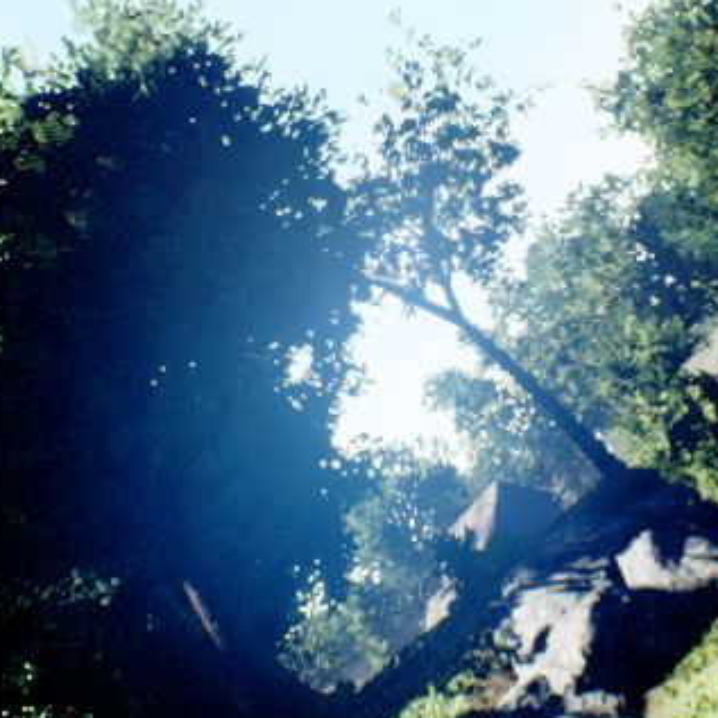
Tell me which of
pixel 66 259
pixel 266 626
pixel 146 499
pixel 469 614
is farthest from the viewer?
pixel 266 626

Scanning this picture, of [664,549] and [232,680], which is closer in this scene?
[664,549]

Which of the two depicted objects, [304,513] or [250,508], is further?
[304,513]

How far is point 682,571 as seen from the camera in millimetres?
14600

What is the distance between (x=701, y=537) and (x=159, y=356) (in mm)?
20522

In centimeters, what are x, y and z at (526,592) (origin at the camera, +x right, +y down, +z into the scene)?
(359, 478, 1596)

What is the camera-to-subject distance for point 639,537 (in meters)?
15.3

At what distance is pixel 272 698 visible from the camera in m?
23.5

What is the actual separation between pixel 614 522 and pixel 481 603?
426 centimetres

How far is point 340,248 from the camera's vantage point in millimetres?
26391

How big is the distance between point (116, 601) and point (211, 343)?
44.7 ft

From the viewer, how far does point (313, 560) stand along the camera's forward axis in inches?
1850

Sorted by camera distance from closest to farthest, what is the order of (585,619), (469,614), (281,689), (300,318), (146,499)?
(585,619) < (469,614) < (146,499) < (281,689) < (300,318)

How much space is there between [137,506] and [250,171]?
1418cm

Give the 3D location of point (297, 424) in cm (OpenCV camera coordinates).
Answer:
(-323, 327, 4131)

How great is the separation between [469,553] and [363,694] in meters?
25.0

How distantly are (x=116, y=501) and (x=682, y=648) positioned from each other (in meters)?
28.2

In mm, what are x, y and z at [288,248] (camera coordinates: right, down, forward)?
(-2428, -4065, 25537)

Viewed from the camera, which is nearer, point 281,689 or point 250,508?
point 281,689

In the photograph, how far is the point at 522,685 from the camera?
45.9 ft

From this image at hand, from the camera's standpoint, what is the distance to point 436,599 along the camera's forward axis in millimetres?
84293

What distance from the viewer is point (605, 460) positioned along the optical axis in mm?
24850

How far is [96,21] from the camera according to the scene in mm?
28367
